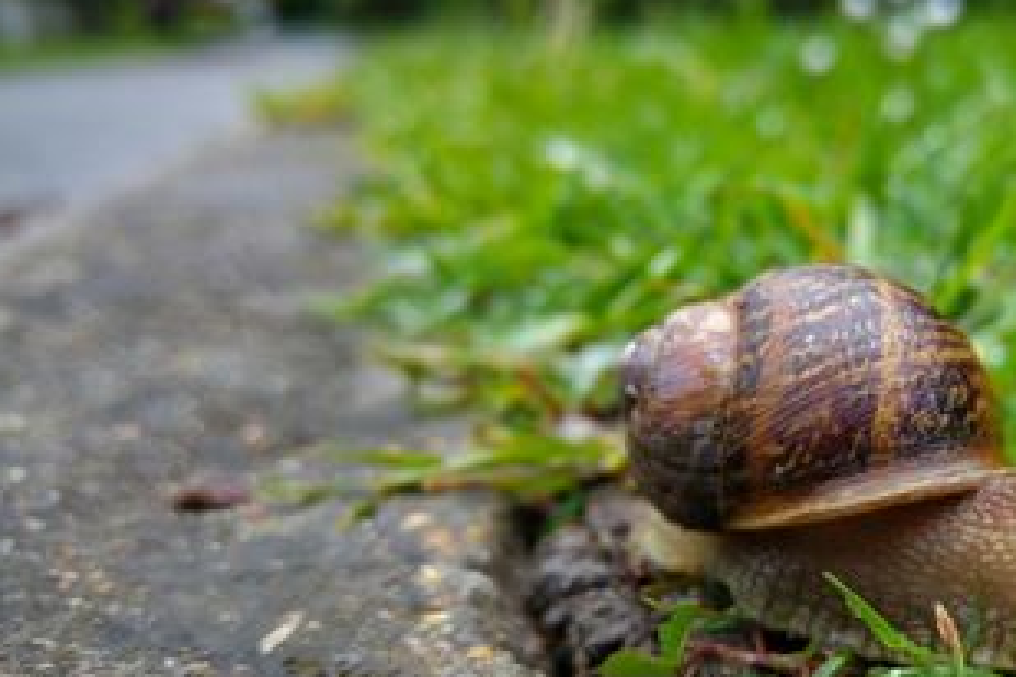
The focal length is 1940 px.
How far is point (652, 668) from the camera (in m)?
0.16
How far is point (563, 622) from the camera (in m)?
0.17
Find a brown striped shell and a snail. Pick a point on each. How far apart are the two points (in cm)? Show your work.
Brown striped shell: pixel (807, 402), depth ≈ 17.1 cm
Snail: pixel (932, 474), depth ≈ 16.9 cm
Offset in the image plane ≈ 1.3 cm
Depth offset = 17.1 - 16.9 = 0.2 cm
Distance = √(offset in the image plane² + depth offset²) = √(1.3² + 0.2²) = 1.3 cm
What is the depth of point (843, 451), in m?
0.17
